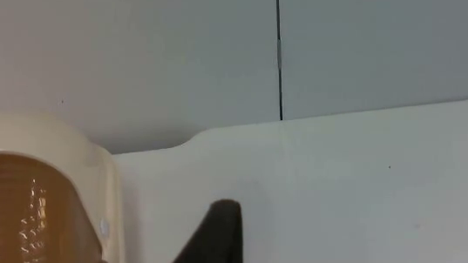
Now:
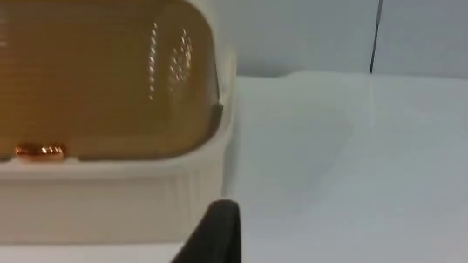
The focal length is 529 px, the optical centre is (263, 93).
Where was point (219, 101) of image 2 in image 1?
[101, 258]
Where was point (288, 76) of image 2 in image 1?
[190, 140]
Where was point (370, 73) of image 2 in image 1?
[281, 120]
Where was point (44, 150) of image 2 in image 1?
out of view
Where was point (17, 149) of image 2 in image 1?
out of view
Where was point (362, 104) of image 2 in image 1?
[277, 166]
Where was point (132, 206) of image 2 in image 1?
out of view
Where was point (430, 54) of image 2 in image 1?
[342, 91]
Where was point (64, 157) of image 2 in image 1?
out of view
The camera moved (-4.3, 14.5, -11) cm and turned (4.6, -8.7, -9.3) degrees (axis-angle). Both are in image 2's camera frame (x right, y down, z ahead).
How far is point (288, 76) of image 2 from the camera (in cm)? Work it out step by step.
Same point in image 1: (190, 140)
Lens distortion: small
Without the rotation = (190, 140) rotated by (-4.6, 8.7, 9.3) degrees = (260, 176)
Parallax in y = 176 - 76 = 100 px
Pixels from centre = 176 - 93 = 83 px
Depth = (focal length * move down - pixels from centre * move ahead) / parallax = (529 * 14.5 - 83 * (-11)) / 100 = (7670.5 - (-913)) / 100 = 8583.5 / 100 = 85.8 cm
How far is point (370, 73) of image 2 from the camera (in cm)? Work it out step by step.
Same point in image 1: (281, 120)
Lens distortion: small
Without the rotation = (281, 120) rotated by (-4.6, 8.7, 9.3) degrees = (354, 173)
Parallax in y = 173 - 73 = 100 px
Pixels from centre = 173 - 93 = 80 px
Depth = (focal length * move down - pixels from centre * move ahead) / parallax = (529 * 14.5 - 80 * (-11)) / 100 = (7670.5 - (-880)) / 100 = 8550.5 / 100 = 85.5 cm
